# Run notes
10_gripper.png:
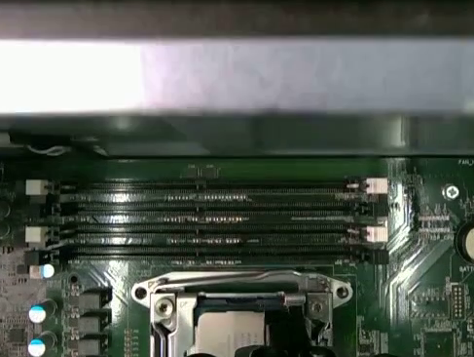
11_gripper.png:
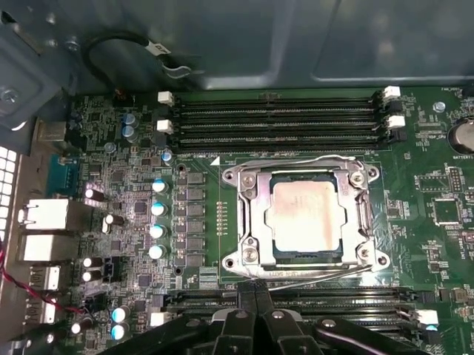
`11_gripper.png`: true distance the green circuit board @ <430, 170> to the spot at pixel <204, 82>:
16 cm
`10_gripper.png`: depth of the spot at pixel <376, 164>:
18 cm
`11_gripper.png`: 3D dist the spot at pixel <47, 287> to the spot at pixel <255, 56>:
18 cm
